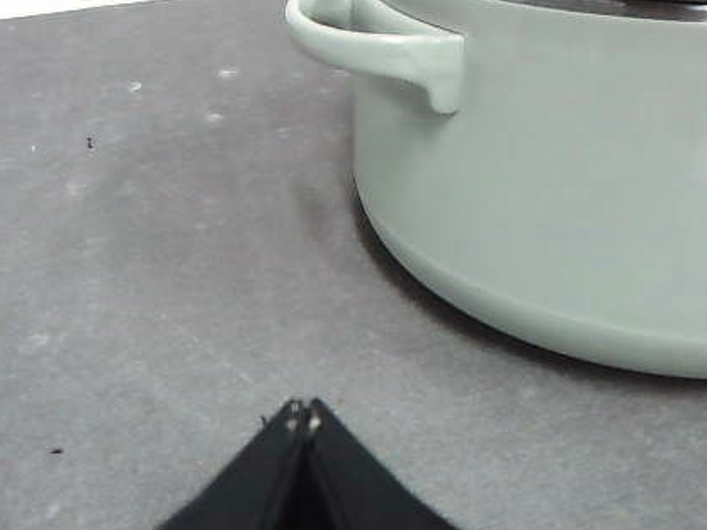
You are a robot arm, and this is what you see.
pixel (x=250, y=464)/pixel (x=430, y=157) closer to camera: pixel (x=250, y=464)
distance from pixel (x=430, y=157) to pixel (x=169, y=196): 195 mm
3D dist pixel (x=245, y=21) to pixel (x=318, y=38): 433 mm
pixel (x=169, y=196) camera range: 412 mm
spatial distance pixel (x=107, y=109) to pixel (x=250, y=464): 451 mm
